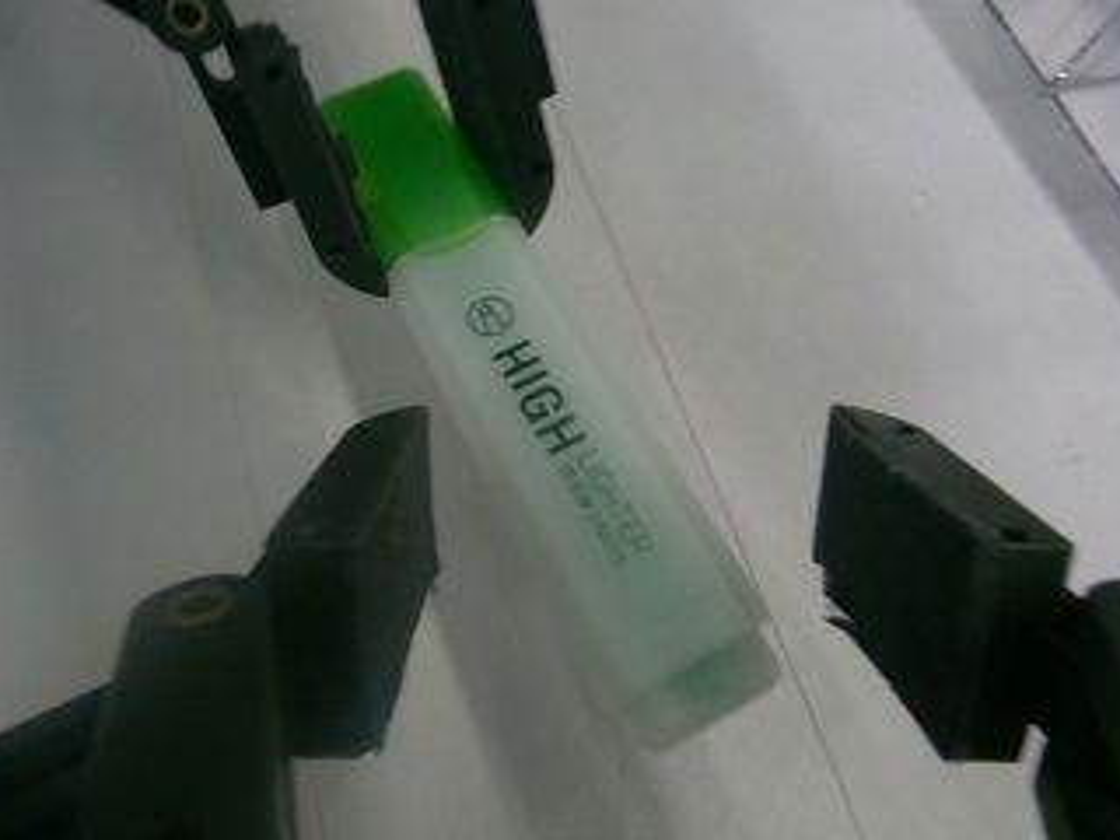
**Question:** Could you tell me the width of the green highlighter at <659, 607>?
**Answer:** Probably around 0.022 m.

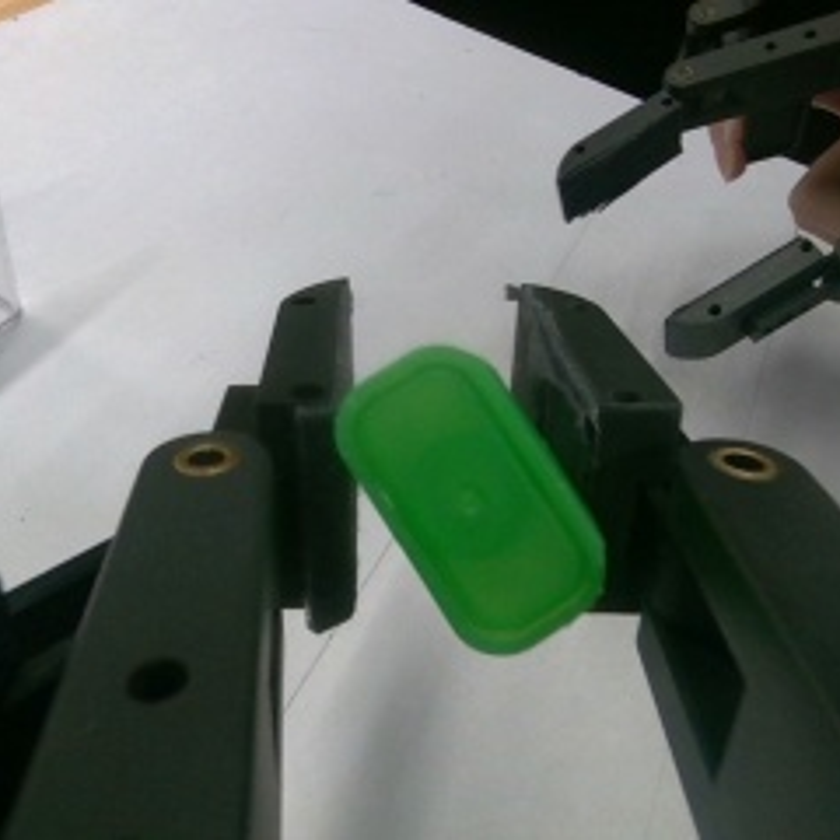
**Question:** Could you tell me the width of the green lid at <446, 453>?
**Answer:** Probably around 0.019 m.

